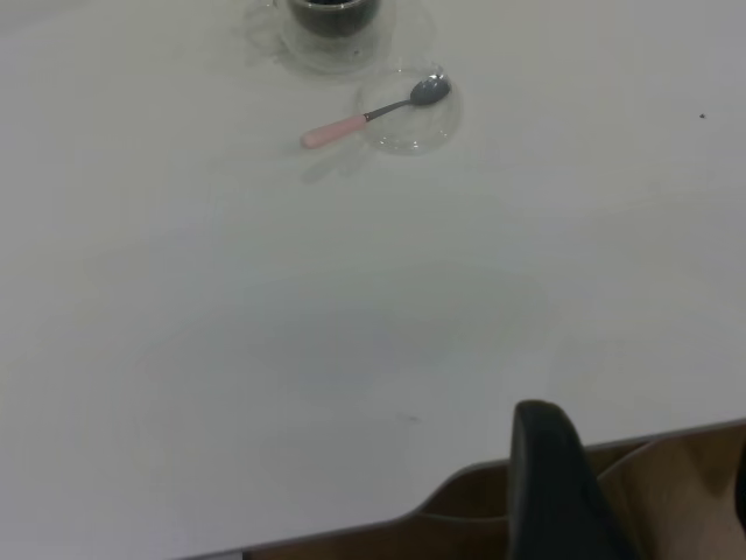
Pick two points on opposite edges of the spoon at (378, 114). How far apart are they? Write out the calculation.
Real size ≈ 13.3 cm
Opposite edges: (306, 147), (449, 82)
Size in the image = √((449 - 306)² + (147 - 82)²) = 157 px
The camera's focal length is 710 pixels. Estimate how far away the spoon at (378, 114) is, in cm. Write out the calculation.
Distance from the camera = focal length × real size / size in the image = 710 × 13.3 / 157 = 60.1 cm
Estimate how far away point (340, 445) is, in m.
0.476
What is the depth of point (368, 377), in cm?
49.5
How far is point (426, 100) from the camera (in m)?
0.593
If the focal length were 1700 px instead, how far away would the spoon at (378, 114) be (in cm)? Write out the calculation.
Distance from the camera = focal length × real size / size in the image = 1700 × 13.3 / 157 = 144.0 cm
